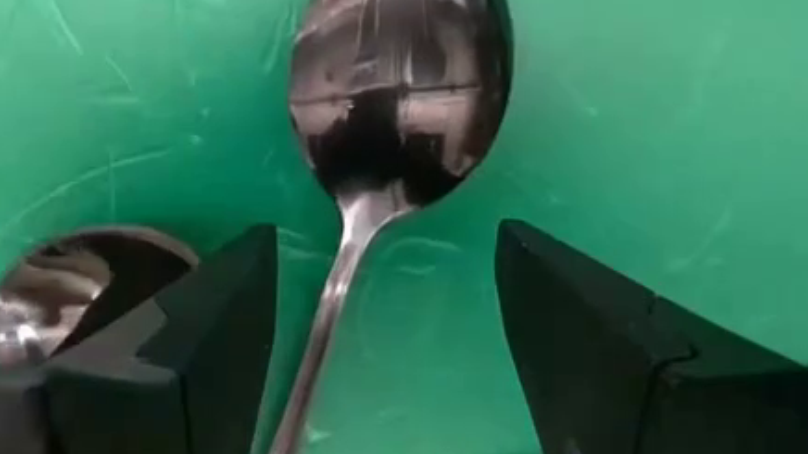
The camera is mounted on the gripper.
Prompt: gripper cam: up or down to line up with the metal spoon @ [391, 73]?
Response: Up

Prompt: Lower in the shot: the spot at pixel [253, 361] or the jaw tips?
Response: The spot at pixel [253, 361]

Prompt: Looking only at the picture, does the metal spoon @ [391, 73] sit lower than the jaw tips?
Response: No

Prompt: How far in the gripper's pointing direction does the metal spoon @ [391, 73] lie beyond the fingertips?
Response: 8 millimetres

